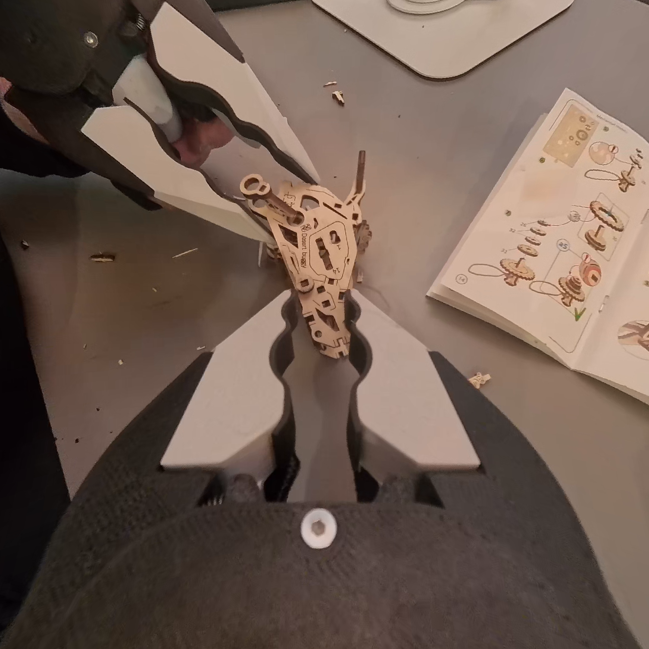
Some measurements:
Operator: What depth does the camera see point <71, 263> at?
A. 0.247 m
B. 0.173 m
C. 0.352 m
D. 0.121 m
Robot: A.
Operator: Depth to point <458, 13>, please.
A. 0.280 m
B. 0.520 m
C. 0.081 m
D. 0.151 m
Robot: A.
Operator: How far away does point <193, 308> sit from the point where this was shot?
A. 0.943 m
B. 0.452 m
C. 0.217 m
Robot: C.
